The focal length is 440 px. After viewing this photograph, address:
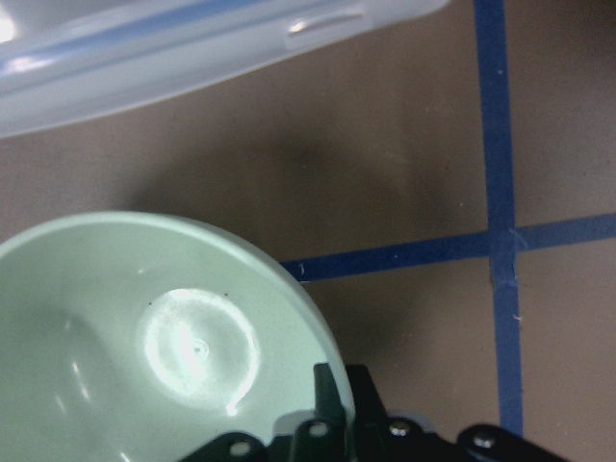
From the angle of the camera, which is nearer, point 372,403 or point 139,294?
point 372,403

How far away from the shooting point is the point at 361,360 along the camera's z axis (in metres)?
0.19

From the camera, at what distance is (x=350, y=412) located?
12.7cm

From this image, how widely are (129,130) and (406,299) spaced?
0.12m

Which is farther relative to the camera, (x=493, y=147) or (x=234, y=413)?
(x=234, y=413)

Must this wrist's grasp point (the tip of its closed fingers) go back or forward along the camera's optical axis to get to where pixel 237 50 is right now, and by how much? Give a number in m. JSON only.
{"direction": "back", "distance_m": 0.067}

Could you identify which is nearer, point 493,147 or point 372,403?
point 372,403

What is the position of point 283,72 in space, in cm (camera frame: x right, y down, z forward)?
(-1.1, -5.5, 15.7)

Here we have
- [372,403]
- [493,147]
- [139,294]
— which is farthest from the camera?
[139,294]

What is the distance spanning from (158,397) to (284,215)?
9.9cm

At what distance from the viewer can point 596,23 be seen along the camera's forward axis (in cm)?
14.8

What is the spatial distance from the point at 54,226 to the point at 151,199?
35mm

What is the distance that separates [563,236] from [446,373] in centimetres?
7.3

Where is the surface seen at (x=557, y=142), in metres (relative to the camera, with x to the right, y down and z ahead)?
(0.088, -0.031, 0.160)

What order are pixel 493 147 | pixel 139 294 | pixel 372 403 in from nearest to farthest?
pixel 372 403
pixel 493 147
pixel 139 294

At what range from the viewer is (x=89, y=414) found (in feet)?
0.60

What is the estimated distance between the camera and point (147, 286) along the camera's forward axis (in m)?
0.18

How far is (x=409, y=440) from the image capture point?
0.11 m

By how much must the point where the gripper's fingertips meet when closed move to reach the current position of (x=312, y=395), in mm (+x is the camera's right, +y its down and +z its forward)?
(-11, 6, 16)

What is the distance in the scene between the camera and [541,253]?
0.566 ft

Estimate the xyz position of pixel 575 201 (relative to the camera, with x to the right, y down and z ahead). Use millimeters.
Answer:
(98, -10, 166)

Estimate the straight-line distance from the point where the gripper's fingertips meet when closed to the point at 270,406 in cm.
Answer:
4.4

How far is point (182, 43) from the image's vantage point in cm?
8.6

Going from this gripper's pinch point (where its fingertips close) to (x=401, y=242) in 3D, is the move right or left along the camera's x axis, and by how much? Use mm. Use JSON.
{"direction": "right", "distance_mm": 23}

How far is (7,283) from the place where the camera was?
0.519 ft

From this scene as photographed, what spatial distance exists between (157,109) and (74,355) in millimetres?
106
